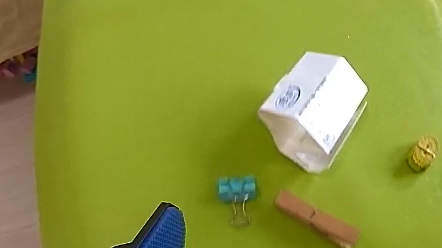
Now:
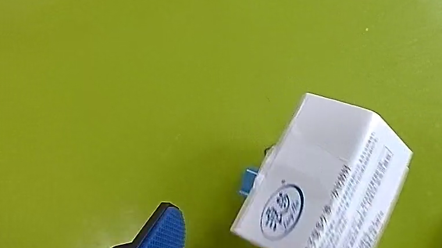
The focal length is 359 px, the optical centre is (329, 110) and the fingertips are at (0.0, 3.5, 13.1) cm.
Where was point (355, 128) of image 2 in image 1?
[331, 63]
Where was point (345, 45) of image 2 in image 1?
[334, 42]
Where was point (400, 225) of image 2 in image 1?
[365, 146]
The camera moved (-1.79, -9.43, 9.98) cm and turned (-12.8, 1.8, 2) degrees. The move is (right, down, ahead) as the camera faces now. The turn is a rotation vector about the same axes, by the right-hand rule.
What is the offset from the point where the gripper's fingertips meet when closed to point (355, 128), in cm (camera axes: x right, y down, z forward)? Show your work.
Same point in image 1: (331, 63)
Lens distortion: small
Without the rotation = (331, 63) rotated by (12.8, -1.8, -2) degrees = (316, -22)
Parallax in y = -22 − 128 = -150 px
Pixels from centre = -22 − 110 = -132 px
Depth = (focal length × move down − pixels from centre × move ahead) ÷ parallax = (359 × (-9.43) − (-132) × 9.98) ÷ (-150) = (-3385.37 − (-1317.36)) ÷ (-150) = -2068.01 ÷ (-150) = 13.8 cm
Right of the camera = (x − centre x) × depth ÷ focal length = (355 − 329) × 13.8 ÷ 359 = 1.0 cm
Down from the camera = (y − centre y) × depth ÷ focal length = (128 − 110) × 13.8 ÷ 359 = 0.7 cm
Offset = (right, down, depth) − fingertips = (1.0, 0.7, 13.8) − (0.0, 3.5, 13.1) = (1.0, -2.8, 0.7) cm
Would closing now pinch that exact spot? no
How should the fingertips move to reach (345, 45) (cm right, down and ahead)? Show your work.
Same point in image 1: (334, 42)
Lens distortion: small
Without the rotation = (334, 42) rotated by (12.8, -1.8, -2) degrees = (319, -46)
Parallax in y = -46 − 45 = -91 px
Pixels from centre = -46 − 110 = -156 px
Depth = (focal length × move down − pixels from centre × move ahead) ÷ parallax = (359 × (-9.43) − (-156) × 9.98) ÷ (-91) = (-3385.37 − (-1556.88)) ÷ (-91) = -1828.49 ÷ (-91) = 20.1 cm
Right of the camera = (x − centre x) × depth ÷ focal length = (345 − 329) × 20.1 ÷ 359 = 0.9 cm
Down from the camera = (y − centre y) × depth ÷ focal length = (45 − 110) × 20.1 ÷ 359 = -3.6 cm
Offset = (right, down, depth) − fingertips = (0.9, -3.6, 20.1) − (0.0, 3.5, 13.1) = (0.9, -7.1, 7.0) cm
Would closing now pinch that exact spot? no
